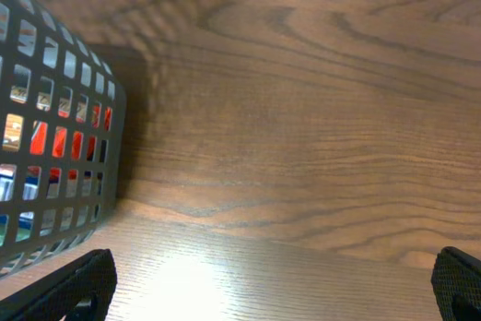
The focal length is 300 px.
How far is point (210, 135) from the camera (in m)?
0.37
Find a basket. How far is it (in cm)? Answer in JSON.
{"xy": [53, 92], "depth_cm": 24.5}
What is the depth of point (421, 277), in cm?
33.3
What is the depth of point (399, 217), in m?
0.34
